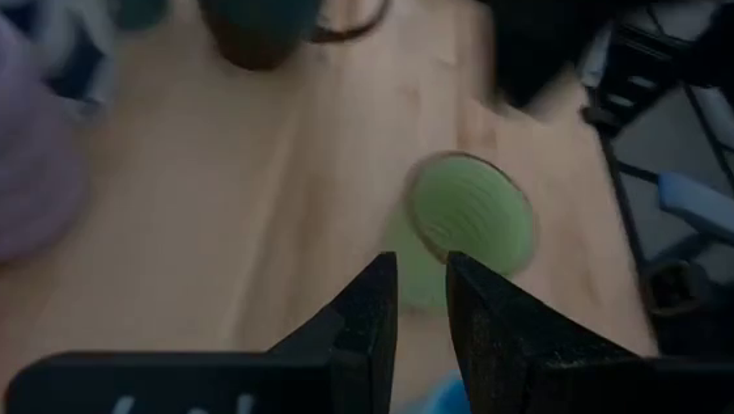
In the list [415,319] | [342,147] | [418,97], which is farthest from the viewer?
[418,97]

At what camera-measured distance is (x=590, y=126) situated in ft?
1.729

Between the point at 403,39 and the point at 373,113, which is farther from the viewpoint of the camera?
the point at 403,39

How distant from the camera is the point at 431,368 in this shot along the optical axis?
306mm

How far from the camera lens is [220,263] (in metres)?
0.256

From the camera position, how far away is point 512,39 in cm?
15.8

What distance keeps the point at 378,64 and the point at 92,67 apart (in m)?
0.286

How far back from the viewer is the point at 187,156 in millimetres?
287

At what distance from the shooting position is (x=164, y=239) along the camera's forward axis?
0.253 metres

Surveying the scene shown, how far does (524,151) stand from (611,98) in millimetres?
387

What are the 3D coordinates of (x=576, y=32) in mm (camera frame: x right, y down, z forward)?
(74, -62, 145)

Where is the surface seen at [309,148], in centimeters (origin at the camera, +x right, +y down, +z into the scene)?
(-5.0, -5.1, 37.6)

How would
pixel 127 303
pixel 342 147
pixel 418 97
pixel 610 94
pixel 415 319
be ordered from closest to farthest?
pixel 127 303, pixel 415 319, pixel 342 147, pixel 418 97, pixel 610 94

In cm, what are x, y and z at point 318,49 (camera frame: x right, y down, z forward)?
(-4.3, -14.1, 37.9)

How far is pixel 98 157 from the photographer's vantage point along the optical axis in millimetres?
268

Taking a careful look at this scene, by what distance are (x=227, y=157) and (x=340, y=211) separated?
0.101m

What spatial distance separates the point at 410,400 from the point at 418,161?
211 mm

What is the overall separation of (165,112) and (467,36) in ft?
1.306

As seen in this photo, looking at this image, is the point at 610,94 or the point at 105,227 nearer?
the point at 105,227

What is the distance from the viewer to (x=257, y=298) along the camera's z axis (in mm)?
294

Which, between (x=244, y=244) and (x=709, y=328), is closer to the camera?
(x=244, y=244)

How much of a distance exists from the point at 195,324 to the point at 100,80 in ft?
0.510

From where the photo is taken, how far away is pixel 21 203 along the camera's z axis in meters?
0.192
